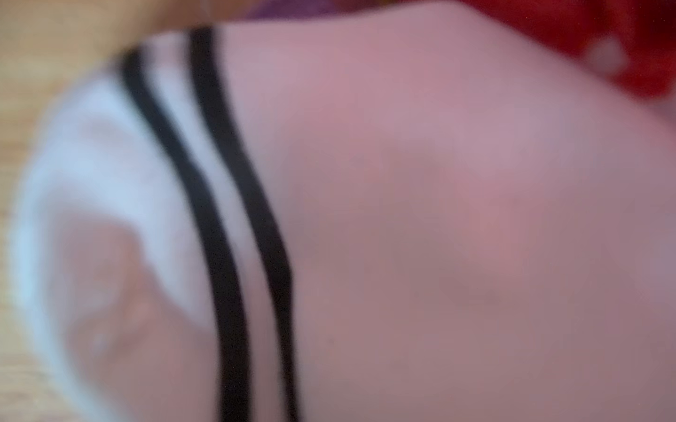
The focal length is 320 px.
viewer distance to the spot at pixel (255, 404) (mm) = 77
straight-line distance the spot at pixel (255, 404) to the spot at pixel (37, 379) (mm) = 81
lens-to-spot at pixel (270, 380) distance (mm) = 69
shallower of the spot at pixel (20, 0) and the spot at pixel (65, 396) = spot at pixel (20, 0)
camera distance difference the spot at pixel (0, 325) vs the spot at pixel (221, 395) (mm) = 23
3D distance between the spot at pixel (221, 395) and the spot at pixel (0, 325) (mm) = 83
the spot at pixel (37, 379) depth estimate (mm) = 98
distance between the spot at pixel (65, 396) and the spot at pixel (20, 0) (mm) = 111
